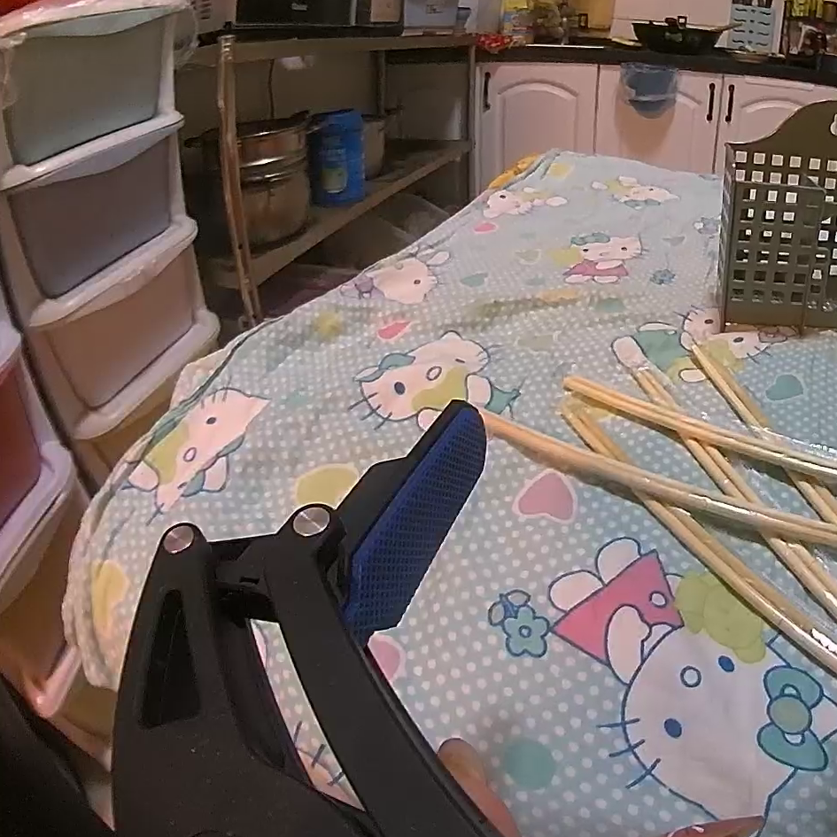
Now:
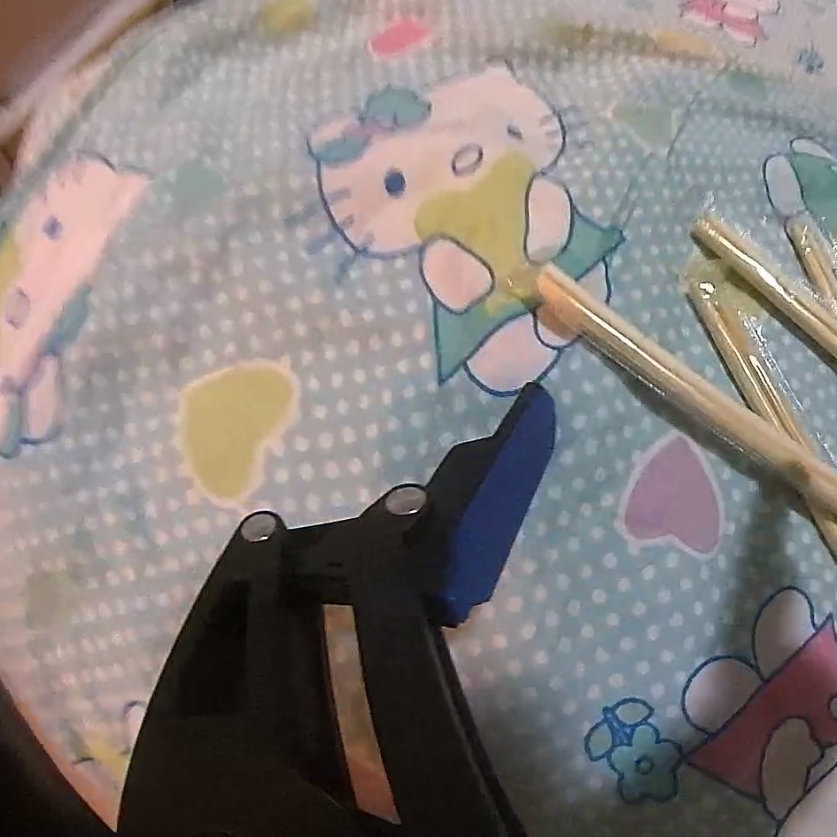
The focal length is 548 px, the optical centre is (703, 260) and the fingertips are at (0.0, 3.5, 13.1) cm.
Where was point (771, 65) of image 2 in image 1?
[628, 289]
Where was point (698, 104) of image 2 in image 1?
[570, 326]
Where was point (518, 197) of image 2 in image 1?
[461, 385]
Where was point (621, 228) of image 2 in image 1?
[518, 389]
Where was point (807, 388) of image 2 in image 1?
[639, 443]
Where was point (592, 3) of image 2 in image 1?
[505, 289]
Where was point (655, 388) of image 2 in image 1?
[538, 451]
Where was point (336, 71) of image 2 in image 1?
[362, 349]
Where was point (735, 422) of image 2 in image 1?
[579, 457]
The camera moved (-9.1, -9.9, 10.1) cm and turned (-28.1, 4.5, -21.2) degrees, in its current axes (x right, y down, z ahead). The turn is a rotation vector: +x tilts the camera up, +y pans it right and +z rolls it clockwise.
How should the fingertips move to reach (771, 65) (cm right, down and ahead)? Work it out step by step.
Same point in image 1: (628, 289)
Lens distortion: small
Without the rotation = (628, 289) rotated by (28.1, -4.5, 21.2) degrees = (621, -35)
Disparity in x = 621 − 771 = -150 px
Pixels from centre = 621 − 703 = -82 px
Depth = (focal length × move right − pixels from centre × move ahead) ÷ disparity = (548 × (-9.1) − (-82) × 10.1) ÷ (-150) = (-4986.8 − (-828.2)) ÷ (-150) = -4158.6 ÷ (-150) = 27.7 cm
Right of the camera ≈ 3.6 cm
Down from the camera ≈ -10.4 cm
From the fingertips = (right, down, depth) − fingertips = (3.6, -10.4, 27.7) − (0.0, 3.5, 13.1) = (3.6, -13.9, 14.6) cm
Between the fingers? no
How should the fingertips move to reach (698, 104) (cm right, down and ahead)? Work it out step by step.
Same point in image 1: (570, 326)
Lens distortion: small
Without the rotation = (570, 326) rotated by (28.1, -4.5, 21.2) degrees = (546, -19)
Disparity in x = 546 − 698 = -152 px
Pixels from centre = 546 − 703 = -157 px
Depth = (focal length × move right − pixels from centre × move ahead) ÷ disparity = (548 × (-9.1) − (-157) × 10.1) ÷ (-152) = (-4986.8 − (-1585.7)) ÷ (-152) = -3401.1 ÷ (-152) = 22.4 cm
Right of the camera = (x − centre x) × depth ÷ focal length = (698 − 703) × 22.4 ÷ 548 = -0.2 cm
Down from the camera = (y − centre y) × depth ÷ focal length = (104 − 260) × 22.4 ÷ 548 = -6.4 cm
From the fingertips = (right, down, depth) − fingertips = (-0.2, -6.4, 22.4) − (0.0, 3.5, 13.1) = (-0.2, -9.9, 9.3) cm
Between the fingers? no
